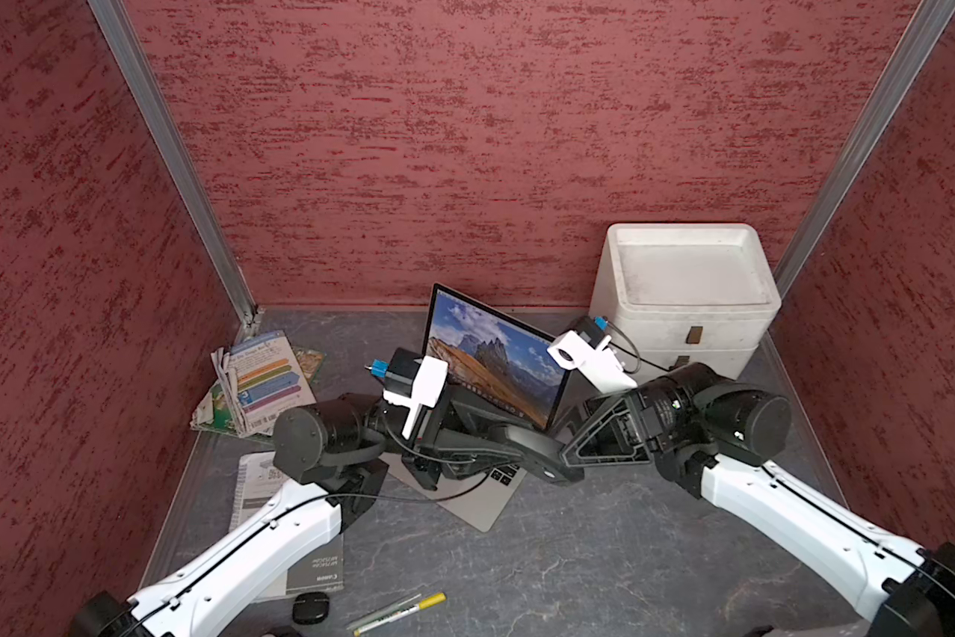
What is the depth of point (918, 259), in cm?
84.1
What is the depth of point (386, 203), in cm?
105.6
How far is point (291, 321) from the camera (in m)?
1.21
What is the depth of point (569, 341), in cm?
52.4
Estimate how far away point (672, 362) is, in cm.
98.4
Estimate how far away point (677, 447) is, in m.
0.56
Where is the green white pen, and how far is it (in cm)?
(398, 604), 81.9 cm
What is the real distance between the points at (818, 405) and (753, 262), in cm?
34.6
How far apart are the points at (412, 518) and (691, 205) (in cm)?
79.4
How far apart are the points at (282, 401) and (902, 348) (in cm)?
108.2
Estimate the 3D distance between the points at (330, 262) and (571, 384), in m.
0.59
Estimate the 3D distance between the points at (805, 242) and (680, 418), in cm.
77.3
